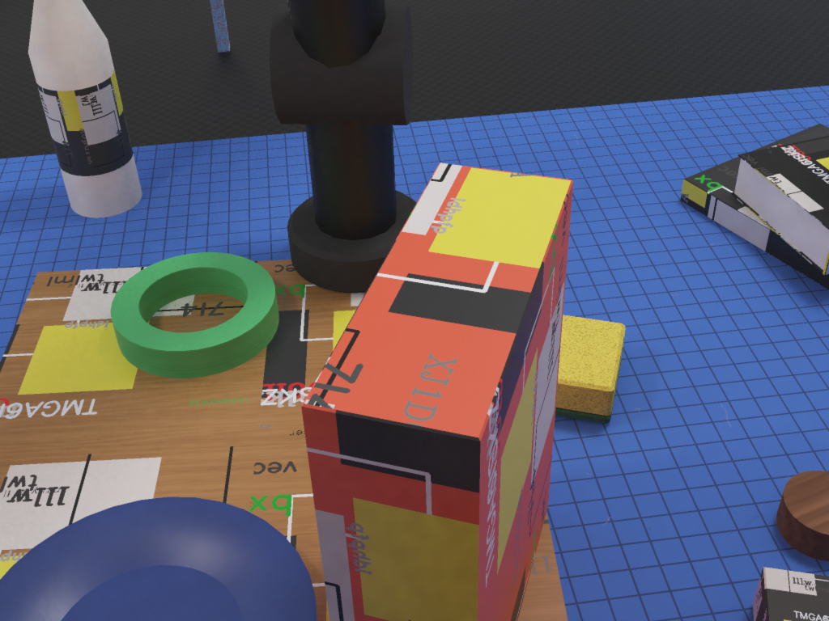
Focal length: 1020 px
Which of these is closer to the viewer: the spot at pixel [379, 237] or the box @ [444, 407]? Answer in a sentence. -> Looking at the spot at pixel [379, 237] and the box @ [444, 407], the camera sits closer to the box @ [444, 407].
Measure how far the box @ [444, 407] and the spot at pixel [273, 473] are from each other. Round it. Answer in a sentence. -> In the real scene, the box @ [444, 407] and the spot at pixel [273, 473] are separated by 30 cm, point to point.
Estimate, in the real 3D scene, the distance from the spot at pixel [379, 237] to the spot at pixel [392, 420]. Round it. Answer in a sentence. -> Measured point to point, the spot at pixel [379, 237] and the spot at pixel [392, 420] are 42 cm apart.
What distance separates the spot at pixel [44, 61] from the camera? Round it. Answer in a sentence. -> As far as I can tell, the spot at pixel [44, 61] is 77 cm from the camera.
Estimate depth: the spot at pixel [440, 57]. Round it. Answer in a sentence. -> From where the picture was taken, the spot at pixel [440, 57] is about 328 cm away.
